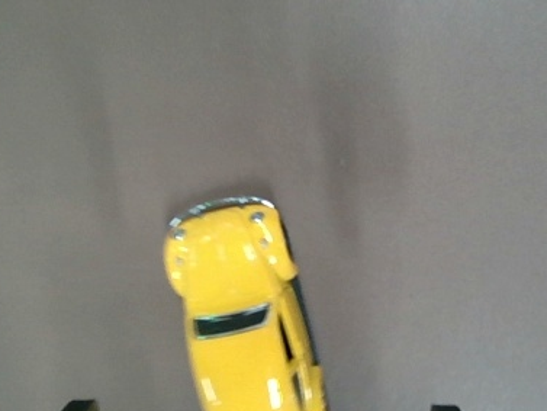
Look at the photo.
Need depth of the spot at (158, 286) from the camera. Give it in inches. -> 9.2 in.
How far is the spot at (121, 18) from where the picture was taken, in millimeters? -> 219 mm.
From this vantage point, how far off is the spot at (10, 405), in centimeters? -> 25.1 cm.
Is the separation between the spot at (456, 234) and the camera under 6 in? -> No.
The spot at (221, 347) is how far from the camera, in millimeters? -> 198 mm.
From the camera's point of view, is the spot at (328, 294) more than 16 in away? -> No.
